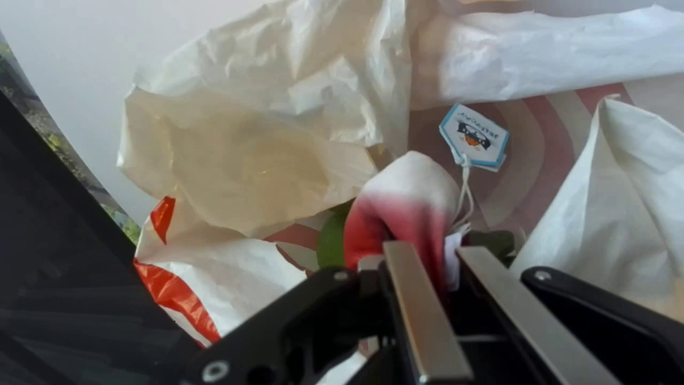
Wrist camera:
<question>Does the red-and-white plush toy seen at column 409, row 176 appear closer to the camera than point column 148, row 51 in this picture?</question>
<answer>Yes</answer>
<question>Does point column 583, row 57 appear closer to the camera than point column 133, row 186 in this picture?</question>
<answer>Yes</answer>
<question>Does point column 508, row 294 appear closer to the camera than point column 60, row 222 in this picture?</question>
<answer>Yes</answer>
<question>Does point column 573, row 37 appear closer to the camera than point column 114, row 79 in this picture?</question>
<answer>Yes</answer>
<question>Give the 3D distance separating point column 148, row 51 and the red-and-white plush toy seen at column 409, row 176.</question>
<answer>About 33.4 cm apart.</answer>
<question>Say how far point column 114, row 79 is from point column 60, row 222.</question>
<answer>It comes to 77.1 cm.</answer>
